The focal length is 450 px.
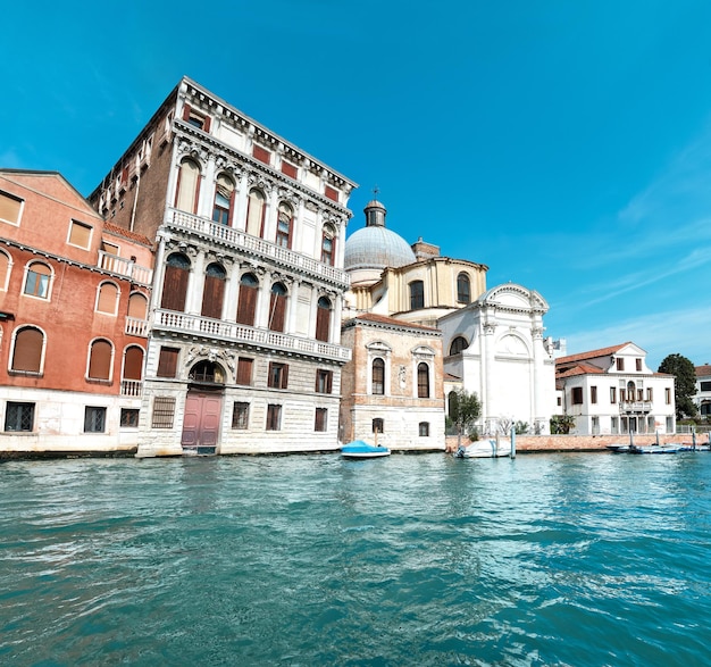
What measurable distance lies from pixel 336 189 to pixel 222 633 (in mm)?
22403

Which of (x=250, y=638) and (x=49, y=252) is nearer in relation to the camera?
(x=250, y=638)

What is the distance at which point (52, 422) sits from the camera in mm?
13945

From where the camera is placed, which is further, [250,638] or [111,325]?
[111,325]

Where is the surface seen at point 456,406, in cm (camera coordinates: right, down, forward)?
(651, 471, 2905)

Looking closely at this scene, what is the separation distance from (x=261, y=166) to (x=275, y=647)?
19.8 m

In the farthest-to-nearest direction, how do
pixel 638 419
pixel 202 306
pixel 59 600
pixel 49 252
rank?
1. pixel 638 419
2. pixel 202 306
3. pixel 49 252
4. pixel 59 600

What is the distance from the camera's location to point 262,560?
17.6 feet

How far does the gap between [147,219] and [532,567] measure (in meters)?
18.9

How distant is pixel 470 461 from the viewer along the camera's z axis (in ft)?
70.0

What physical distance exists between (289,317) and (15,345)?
33.0 feet

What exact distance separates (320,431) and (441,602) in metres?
16.8

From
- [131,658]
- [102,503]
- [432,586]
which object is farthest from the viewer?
[102,503]

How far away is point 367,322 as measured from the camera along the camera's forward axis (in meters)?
24.2

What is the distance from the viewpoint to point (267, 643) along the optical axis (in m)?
3.47

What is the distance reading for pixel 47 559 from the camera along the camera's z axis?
5.02 metres

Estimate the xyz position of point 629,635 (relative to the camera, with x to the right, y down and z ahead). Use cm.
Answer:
(241, 265, 393)

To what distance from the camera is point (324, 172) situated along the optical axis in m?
22.9

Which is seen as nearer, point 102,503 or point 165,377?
point 102,503

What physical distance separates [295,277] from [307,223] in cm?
313

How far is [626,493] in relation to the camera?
12.3m

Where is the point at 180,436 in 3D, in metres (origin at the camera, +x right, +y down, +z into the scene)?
(-6.46, 3.81, 16.52)

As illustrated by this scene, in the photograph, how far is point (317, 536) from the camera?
6523 mm
